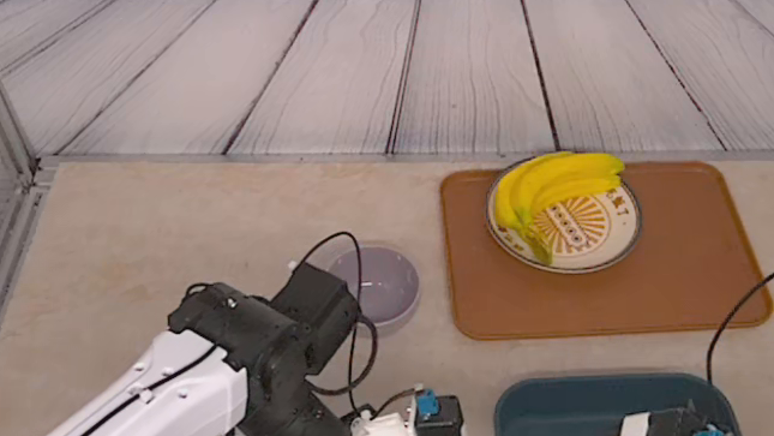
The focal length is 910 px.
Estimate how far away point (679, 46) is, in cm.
113.9
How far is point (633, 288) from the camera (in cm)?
109.7
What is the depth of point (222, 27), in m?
1.112
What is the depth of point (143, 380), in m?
0.536
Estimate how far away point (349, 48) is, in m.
1.129
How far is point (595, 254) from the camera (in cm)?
111.4
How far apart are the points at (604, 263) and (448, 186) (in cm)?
23.3
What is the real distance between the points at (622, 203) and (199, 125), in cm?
57.3
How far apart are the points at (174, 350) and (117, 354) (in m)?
0.531
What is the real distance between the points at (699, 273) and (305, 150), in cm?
54.6
